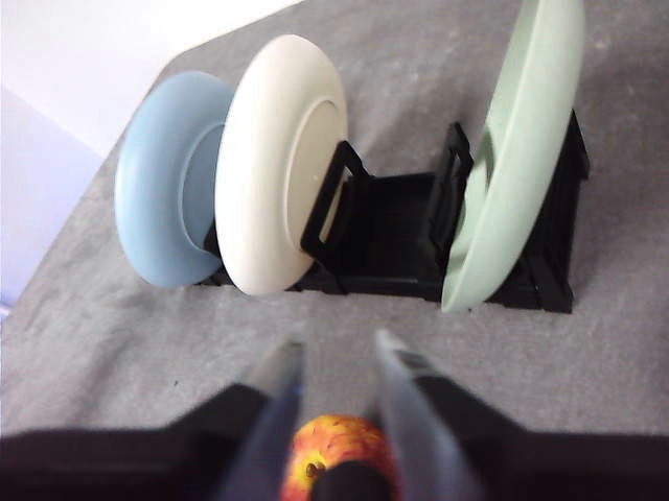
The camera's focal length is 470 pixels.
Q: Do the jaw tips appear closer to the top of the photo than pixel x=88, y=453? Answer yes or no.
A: Yes
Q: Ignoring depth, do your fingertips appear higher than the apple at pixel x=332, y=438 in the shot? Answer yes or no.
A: Yes
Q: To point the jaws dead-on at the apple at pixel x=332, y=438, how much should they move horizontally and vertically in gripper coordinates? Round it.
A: Left: 1cm / down: 13cm
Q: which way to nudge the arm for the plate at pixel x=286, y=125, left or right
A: Left
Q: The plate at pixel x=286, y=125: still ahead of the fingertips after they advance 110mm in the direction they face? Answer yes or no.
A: Yes
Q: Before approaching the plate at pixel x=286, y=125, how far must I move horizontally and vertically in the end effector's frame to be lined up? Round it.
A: Left: 4cm / up: 4cm
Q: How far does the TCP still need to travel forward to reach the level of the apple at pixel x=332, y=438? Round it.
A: 11cm
